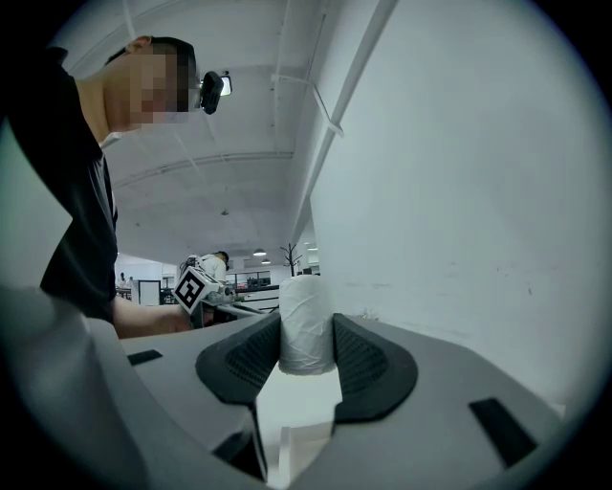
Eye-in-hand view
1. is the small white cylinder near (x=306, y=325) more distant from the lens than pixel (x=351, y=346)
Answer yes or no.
yes
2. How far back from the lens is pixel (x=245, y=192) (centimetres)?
From the lens, pixel (x=245, y=192) is about 354.5cm away.
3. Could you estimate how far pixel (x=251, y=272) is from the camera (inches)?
In this image, the depth of pixel (x=251, y=272) is roughly 190.0in.
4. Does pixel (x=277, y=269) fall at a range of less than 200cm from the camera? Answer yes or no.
no
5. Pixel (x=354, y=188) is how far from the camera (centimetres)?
Along the camera's viewing axis, pixel (x=354, y=188) is 80.6cm out.
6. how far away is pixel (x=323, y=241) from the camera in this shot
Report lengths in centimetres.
Looking through the camera, pixel (x=323, y=241) is about 147.4cm away.
